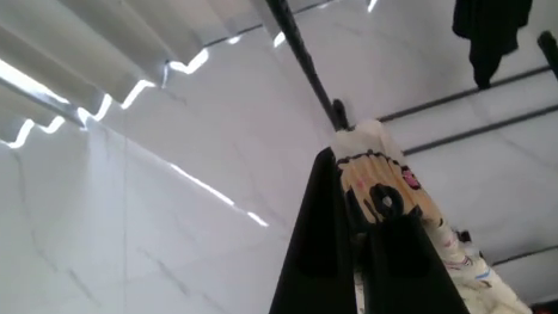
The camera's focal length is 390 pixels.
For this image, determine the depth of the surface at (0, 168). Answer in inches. about 71.5 in
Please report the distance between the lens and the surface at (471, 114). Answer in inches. about 48.1 in
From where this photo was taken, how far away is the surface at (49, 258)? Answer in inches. about 61.2 in
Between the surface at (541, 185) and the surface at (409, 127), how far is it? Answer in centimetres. about 43.7 cm
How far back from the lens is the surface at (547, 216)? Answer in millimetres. about 1036 mm
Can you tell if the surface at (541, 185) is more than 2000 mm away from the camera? nope
